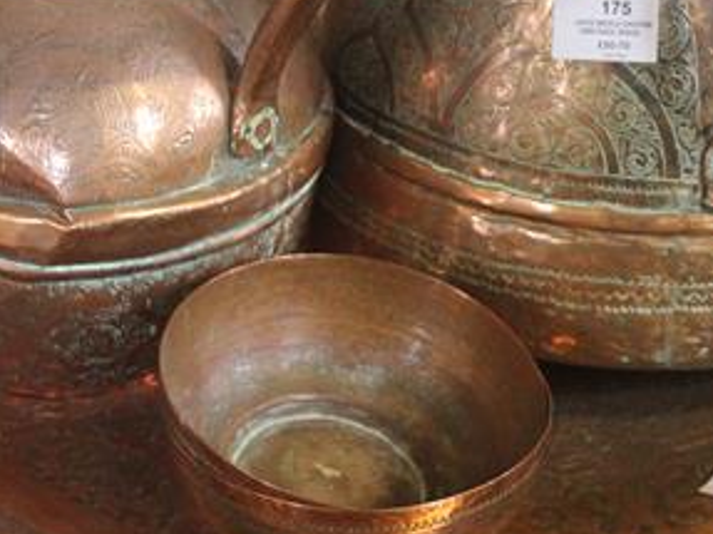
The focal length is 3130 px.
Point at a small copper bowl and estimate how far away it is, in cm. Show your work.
Location: (349, 420)
Endpoints: (160, 356), (527, 480)
Span in the image = √((527 − 160)² + (480 − 356)²) = 387 px
Physical span ≈ 16.6 cm
Distance = focal length × physical span ÷ span in the image = 3130 × 16.6 ÷ 387 = 134.3 cm
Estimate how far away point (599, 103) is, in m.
1.343
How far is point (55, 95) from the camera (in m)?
1.275
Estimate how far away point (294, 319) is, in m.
1.368
